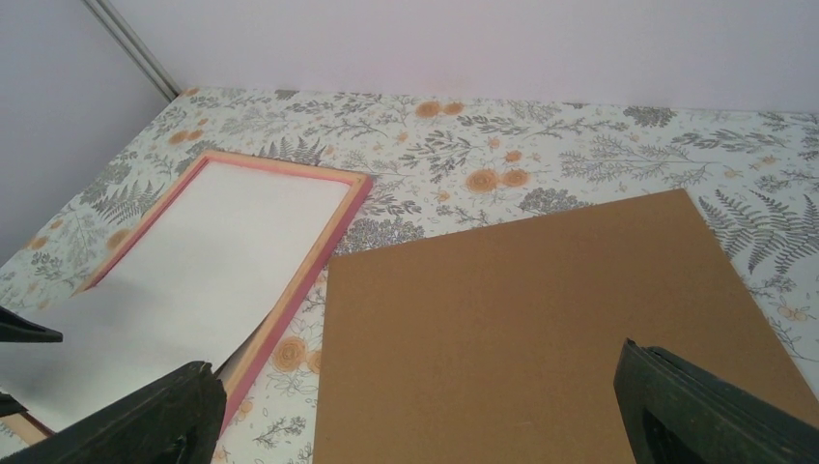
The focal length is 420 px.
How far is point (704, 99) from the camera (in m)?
0.491
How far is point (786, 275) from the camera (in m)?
0.365
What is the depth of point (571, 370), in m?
0.361
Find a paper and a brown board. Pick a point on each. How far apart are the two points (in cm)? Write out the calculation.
Paper: pixel (185, 295), depth ≈ 53.9 cm
Brown board: pixel (482, 319), depth ≈ 41.1 cm
Gap across the image ≈ 36.5 cm
Depth gap = 53.9 - 41.1 = 12.8 cm
Total distance = √(gap across the image² + depth gap²) = √(36.5² + 12.8²) = 38.7 cm
